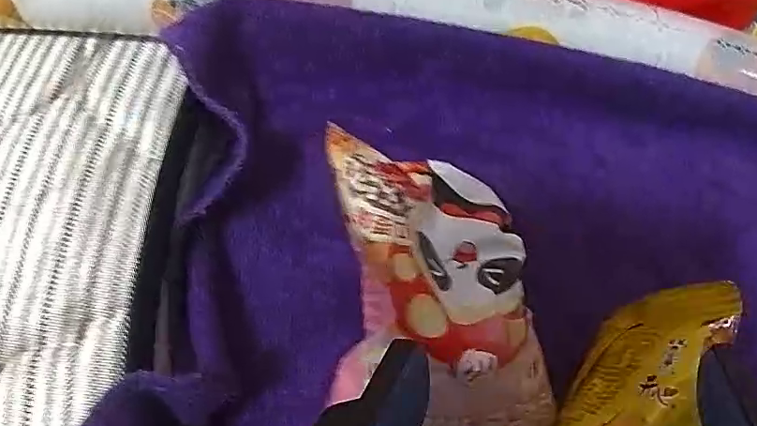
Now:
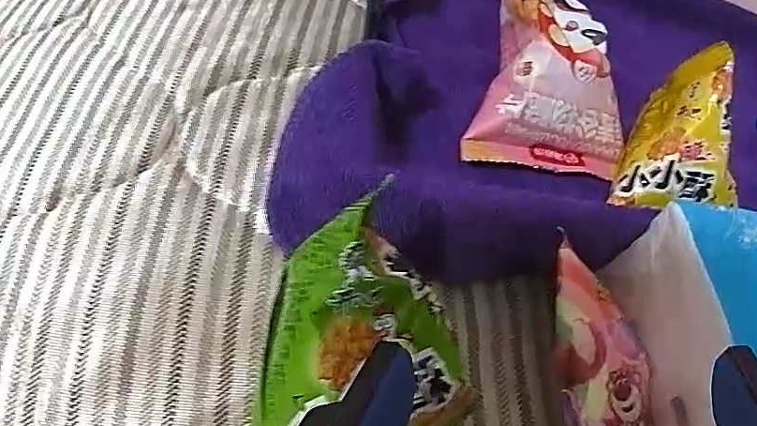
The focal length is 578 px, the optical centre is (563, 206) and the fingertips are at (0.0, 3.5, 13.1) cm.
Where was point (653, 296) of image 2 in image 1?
out of view
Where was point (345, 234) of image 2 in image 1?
out of view
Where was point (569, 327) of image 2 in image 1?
out of view
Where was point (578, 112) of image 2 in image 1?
[472, 423]
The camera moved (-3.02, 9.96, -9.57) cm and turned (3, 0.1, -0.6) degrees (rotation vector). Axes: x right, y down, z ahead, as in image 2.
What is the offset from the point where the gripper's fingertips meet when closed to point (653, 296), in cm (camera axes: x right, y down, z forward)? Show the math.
Same point in image 1: out of view, so can't triangulate
Estimated depth ≈ 18.8 cm
Right of the camera = (x - centre x) * depth / focal length = (653 - 563) * 18.8 / 578 = 2.9 cm
Down from the camera = (y - centre y) * depth / focal length = (296 - 206) * 18.8 / 578 = 2.9 cm
Offset = (right, down, depth) - fingertips = (2.9, 2.9, 18.8) - (0.0, 3.5, 13.1) = (2.9, -0.6, 5.7) cm
Between the fingers? no
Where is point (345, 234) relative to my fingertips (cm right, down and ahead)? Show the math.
Same point in image 1: out of view, so can't triangulate
Estimated depth ≈ 12.3 cm
Right of the camera ≈ -4.9 cm
Down from the camera ≈ 0.6 cm
Offset = (right, down, depth) - fingertips = (-4.9, 0.6, 12.3) - (0.0, 3.5, 13.1) = (-4.9, -2.9, -0.8) cm
Between the fingers? no
